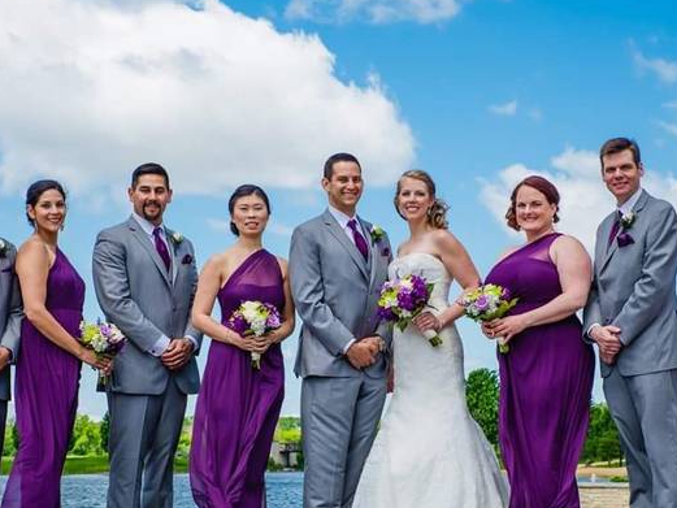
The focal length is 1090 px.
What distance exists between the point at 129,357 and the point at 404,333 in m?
1.87

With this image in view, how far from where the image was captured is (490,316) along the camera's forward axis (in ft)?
22.4

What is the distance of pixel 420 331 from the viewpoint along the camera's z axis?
7379mm

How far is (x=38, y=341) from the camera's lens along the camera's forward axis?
6.83 m

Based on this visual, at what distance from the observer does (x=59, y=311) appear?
6.92 m

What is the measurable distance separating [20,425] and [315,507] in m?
2.01

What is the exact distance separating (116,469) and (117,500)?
0.20m

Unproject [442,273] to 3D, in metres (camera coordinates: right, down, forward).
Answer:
(0.71, 0.14, 7.45)

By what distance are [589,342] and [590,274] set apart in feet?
1.41

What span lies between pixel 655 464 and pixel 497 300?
1375 millimetres

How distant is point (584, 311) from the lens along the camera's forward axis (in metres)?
6.91

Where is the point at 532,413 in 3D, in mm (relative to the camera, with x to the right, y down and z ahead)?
(1225, 1011, 6809)

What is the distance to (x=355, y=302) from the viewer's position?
738 cm

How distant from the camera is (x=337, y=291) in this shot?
736 centimetres

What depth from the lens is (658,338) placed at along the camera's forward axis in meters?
6.49

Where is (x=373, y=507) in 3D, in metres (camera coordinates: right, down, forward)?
(0.23, 1.67, 7.09)

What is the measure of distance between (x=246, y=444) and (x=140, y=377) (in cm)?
82

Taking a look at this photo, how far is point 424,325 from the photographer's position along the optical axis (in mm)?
7260
